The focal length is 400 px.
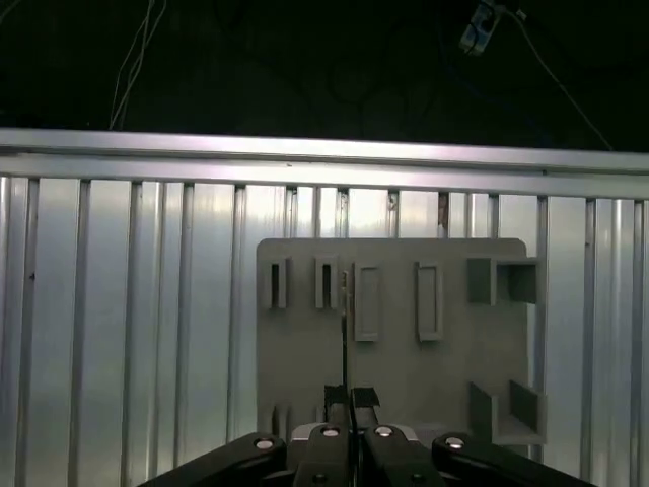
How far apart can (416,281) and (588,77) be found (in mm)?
1257

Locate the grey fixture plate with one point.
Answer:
(406, 365)

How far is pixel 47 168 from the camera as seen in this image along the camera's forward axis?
307mm

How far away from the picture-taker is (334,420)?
0.13 metres

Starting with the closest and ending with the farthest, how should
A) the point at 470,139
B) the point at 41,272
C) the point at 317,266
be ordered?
the point at 317,266 < the point at 41,272 < the point at 470,139

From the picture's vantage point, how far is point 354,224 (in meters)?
0.31

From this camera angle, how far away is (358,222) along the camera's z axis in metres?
0.31

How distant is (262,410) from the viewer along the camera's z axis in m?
0.30

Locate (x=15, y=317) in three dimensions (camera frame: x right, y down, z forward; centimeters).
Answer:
(-23.5, 5.2, 30.4)

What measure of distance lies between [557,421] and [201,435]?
27.8cm

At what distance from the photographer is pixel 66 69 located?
1.15m

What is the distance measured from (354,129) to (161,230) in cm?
92.8

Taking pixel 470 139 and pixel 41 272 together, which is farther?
pixel 470 139

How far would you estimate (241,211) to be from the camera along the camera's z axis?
315 mm

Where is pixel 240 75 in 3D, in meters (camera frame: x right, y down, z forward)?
(-0.235, -0.499, 1.148)

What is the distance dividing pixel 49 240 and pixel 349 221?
9.13 inches

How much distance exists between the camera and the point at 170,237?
310 mm

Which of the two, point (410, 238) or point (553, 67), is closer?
point (410, 238)
